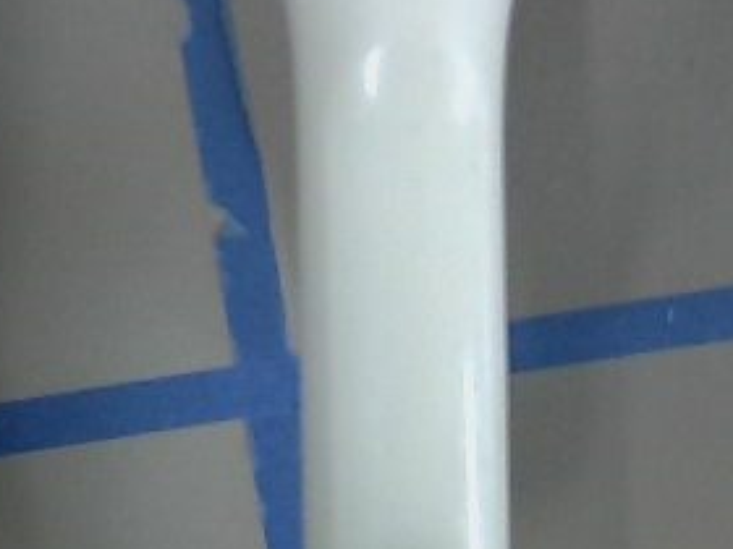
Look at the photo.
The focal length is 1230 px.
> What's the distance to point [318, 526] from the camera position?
Approximately 139 mm.
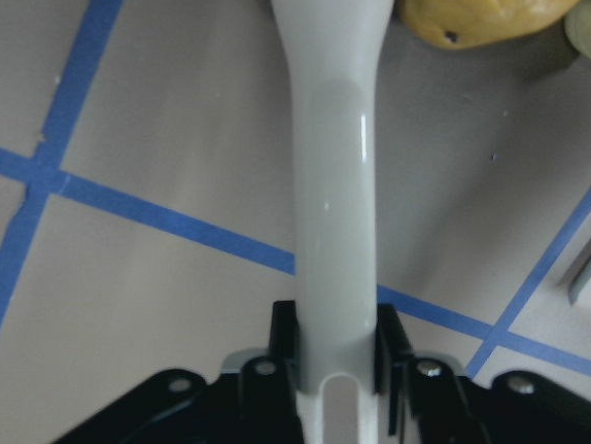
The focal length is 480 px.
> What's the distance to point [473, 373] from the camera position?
Approximately 270 mm.
